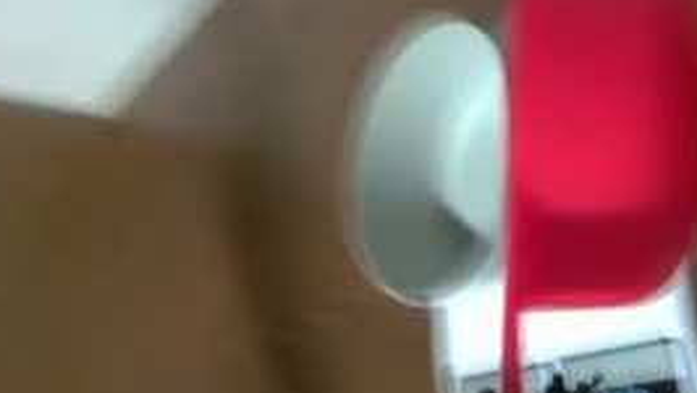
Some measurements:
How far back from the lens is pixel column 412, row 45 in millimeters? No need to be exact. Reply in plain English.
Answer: About 376 millimetres from the camera.
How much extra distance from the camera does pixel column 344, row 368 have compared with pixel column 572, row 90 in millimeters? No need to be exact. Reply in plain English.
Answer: It's 465 millimetres farther away.
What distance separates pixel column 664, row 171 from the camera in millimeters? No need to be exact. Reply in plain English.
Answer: 97 millimetres.
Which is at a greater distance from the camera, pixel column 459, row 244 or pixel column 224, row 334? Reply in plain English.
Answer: The farther one is pixel column 224, row 334.
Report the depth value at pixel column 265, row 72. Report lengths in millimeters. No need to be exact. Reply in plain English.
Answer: It's about 727 millimetres away.
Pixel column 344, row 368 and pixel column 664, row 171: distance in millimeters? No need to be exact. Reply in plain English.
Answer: Around 480 millimetres.
